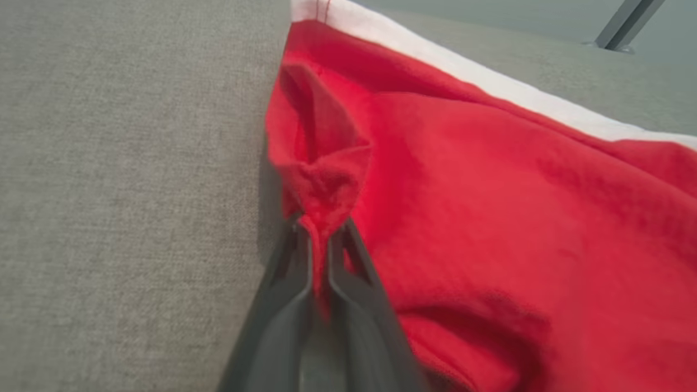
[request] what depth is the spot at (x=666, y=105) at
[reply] 265mm
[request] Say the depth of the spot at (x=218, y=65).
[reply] 175mm
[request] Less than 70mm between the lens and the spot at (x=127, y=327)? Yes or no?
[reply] no
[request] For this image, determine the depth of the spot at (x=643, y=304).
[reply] 127mm
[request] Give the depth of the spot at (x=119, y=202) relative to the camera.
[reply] 122mm
